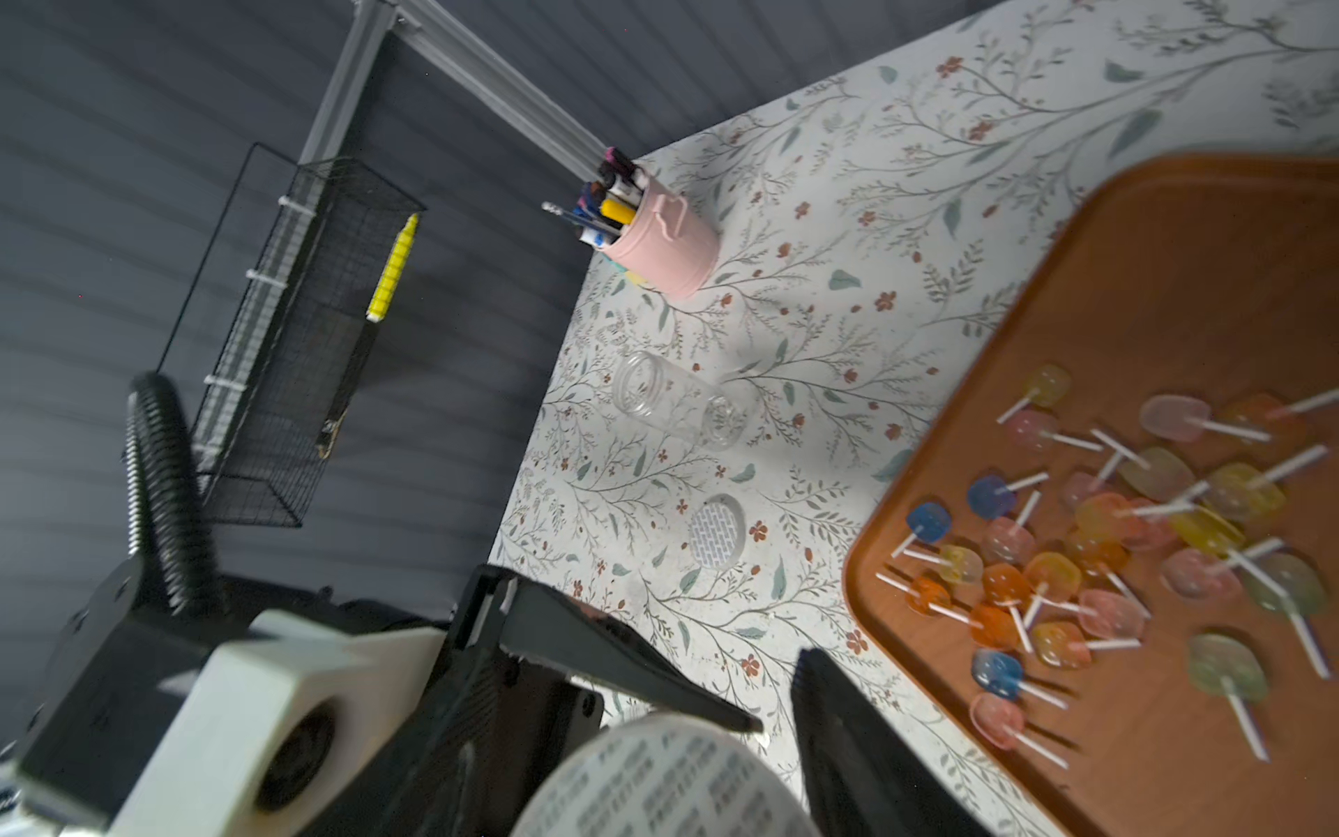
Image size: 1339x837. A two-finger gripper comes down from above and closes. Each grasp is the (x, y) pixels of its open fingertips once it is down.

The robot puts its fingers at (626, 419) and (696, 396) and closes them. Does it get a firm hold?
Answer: Yes

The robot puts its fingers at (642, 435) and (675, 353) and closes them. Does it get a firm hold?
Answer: Yes

